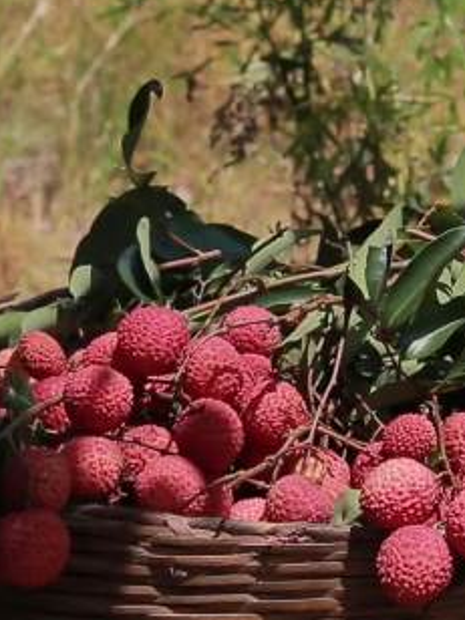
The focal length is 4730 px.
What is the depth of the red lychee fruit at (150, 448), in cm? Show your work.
Edges: (125, 476), (176, 445)
Physical span ≈ 2.7 cm
Span in the image = √((176 - 125)² + (476 - 445)²) = 60 px
Depth = focal length × physical span / span in the image = 4730 × 2.7 / 60 = 212.8 cm
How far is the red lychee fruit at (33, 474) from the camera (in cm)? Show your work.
Edges: (3, 478), (72, 478)
Physical span ≈ 3.0 cm
Span in the image = 72 - 3 = 69 px
Depth = focal length × physical span / span in the image = 4730 × 3.0 / 69 = 205.7 cm
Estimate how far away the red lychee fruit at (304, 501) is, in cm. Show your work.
Edges: (266, 498), (334, 498)
Physical span ≈ 3.0 cm
Span in the image = 334 - 266 = 68 px
Depth = focal length × physical span / span in the image = 4730 × 3.0 / 68 = 208.7 cm
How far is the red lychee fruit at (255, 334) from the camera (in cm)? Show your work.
Edges: (223, 333), (281, 334)
Physical span ≈ 2.7 cm
Span in the image = √((281 - 223)² + (334 - 333)²) = 58 px
Depth = focal length × physical span / span in the image = 4730 × 2.7 / 58 = 220.2 cm
